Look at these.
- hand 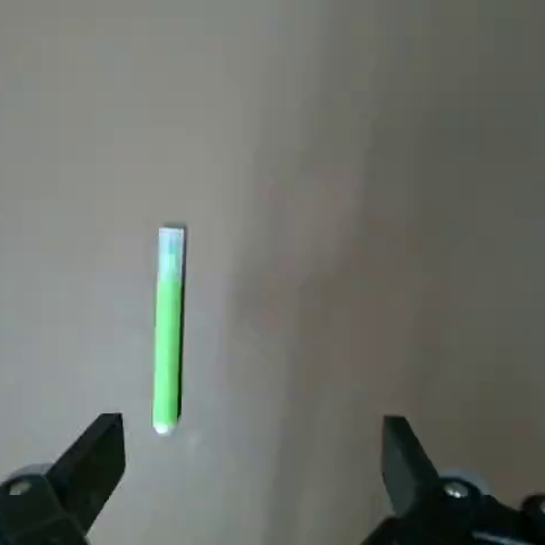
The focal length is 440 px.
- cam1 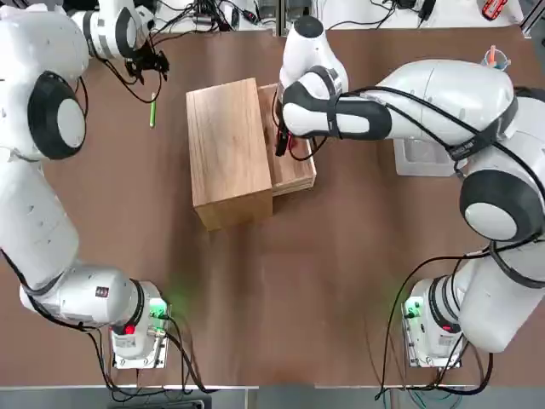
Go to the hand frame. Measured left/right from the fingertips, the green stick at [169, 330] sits 0.06m to the left.
